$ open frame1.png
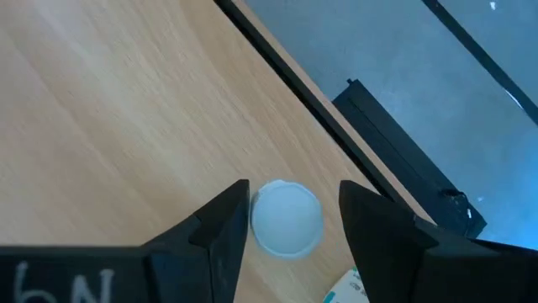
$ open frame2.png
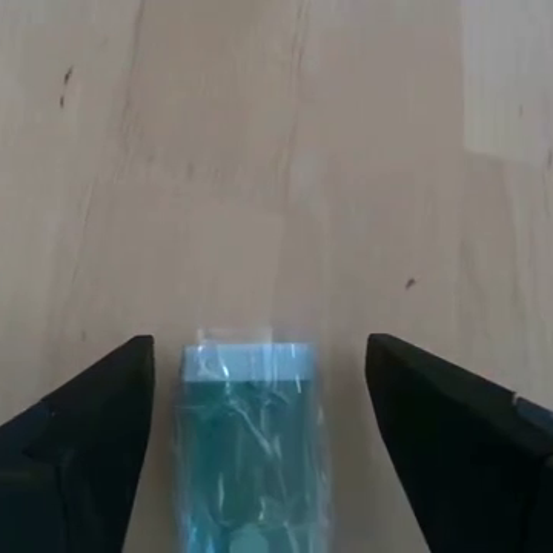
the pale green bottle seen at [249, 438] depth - 0.108 meters.
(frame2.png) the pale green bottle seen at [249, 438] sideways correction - 0.003 meters to the left.
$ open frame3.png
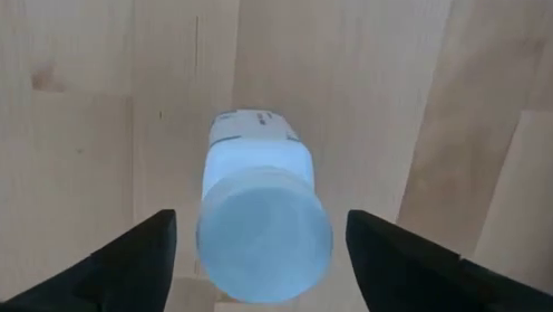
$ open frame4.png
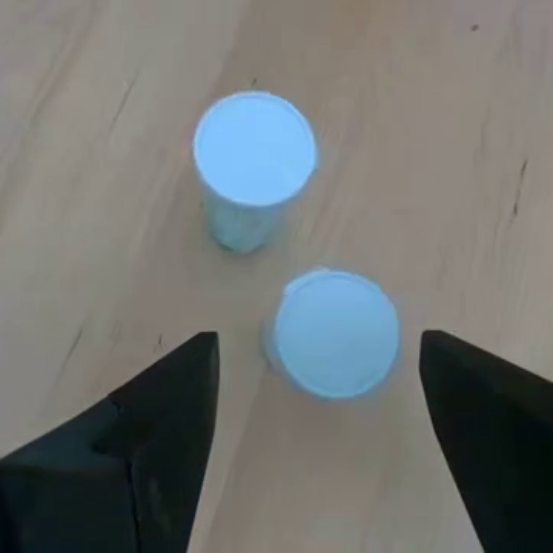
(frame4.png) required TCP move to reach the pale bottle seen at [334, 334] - 0.000 meters to the right, 0.009 meters up and 0.005 meters back.
